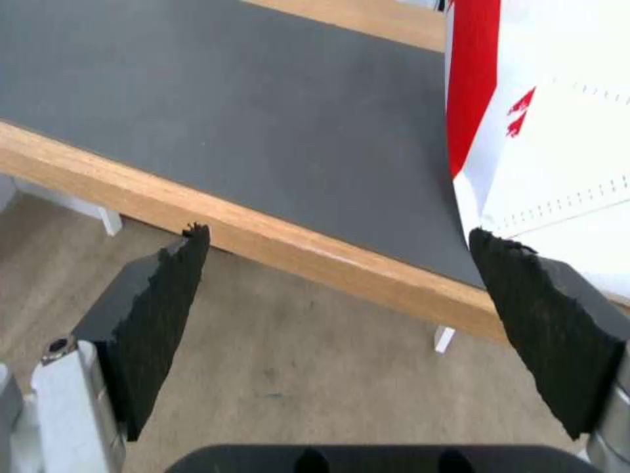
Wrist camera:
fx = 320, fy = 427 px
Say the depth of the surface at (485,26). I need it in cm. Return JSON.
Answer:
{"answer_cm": 21.9}
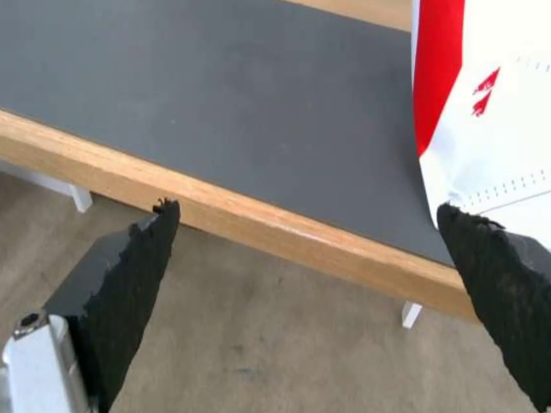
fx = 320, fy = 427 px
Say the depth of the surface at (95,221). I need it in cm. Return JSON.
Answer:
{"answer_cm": 125.7}
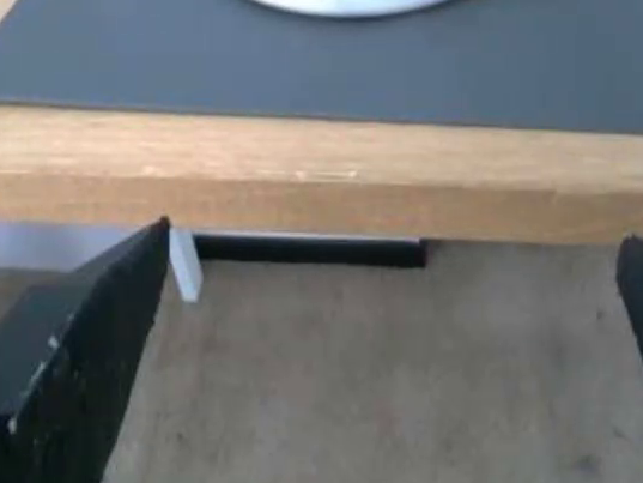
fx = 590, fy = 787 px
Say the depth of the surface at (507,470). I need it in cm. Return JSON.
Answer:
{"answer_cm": 95.8}
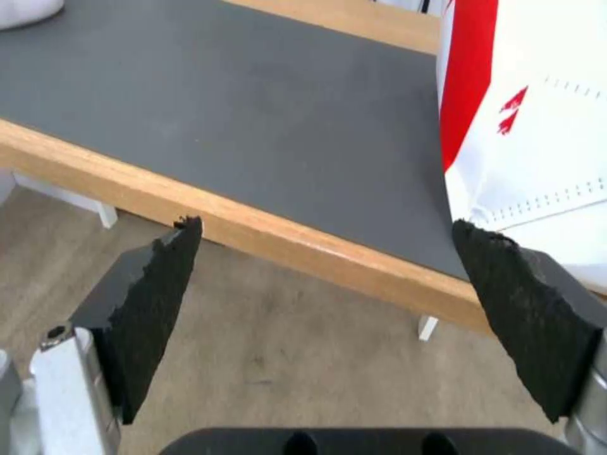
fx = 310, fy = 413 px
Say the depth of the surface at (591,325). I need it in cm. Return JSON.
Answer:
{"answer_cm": 7.3}
